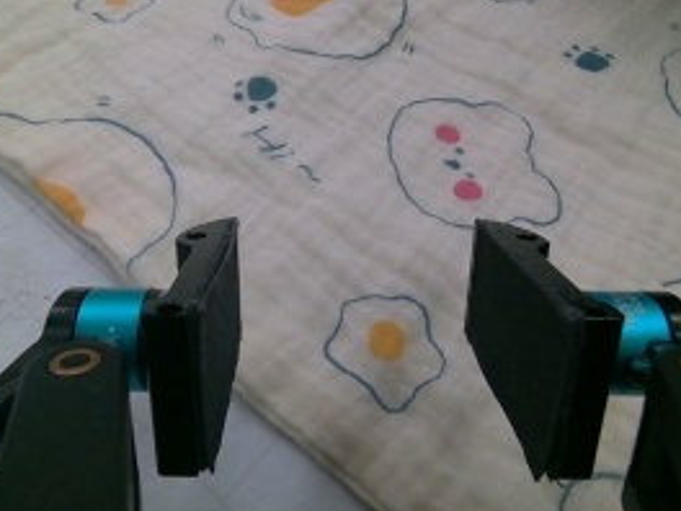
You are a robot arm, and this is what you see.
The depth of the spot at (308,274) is 149 millimeters.
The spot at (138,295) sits 81 millimeters from the camera.
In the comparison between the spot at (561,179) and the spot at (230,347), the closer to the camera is the spot at (230,347).
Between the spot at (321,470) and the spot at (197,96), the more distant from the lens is the spot at (197,96).
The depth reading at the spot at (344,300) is 145 millimeters.
